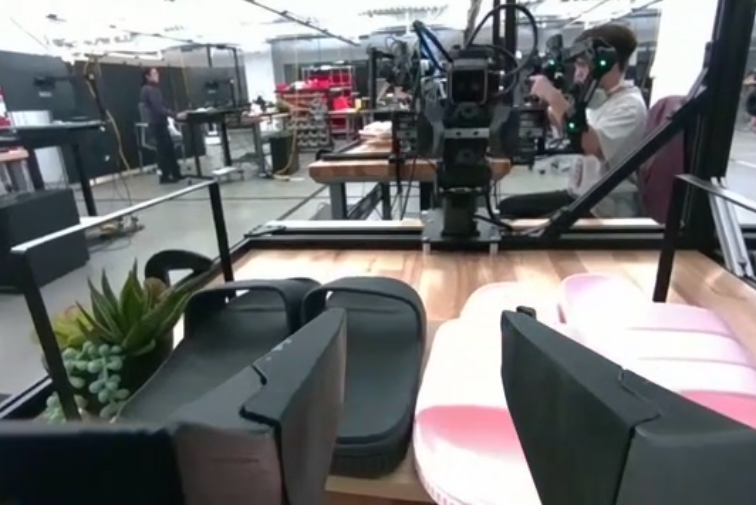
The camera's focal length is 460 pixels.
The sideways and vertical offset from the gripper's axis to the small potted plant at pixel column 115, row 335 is 0.229 meters left and 0.131 meters down.
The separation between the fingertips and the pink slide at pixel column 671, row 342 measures 0.229 meters.
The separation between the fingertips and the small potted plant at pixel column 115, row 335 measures 0.346 meters.
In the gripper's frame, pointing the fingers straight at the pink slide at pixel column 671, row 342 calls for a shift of 0.158 meters right and 0.087 meters down.
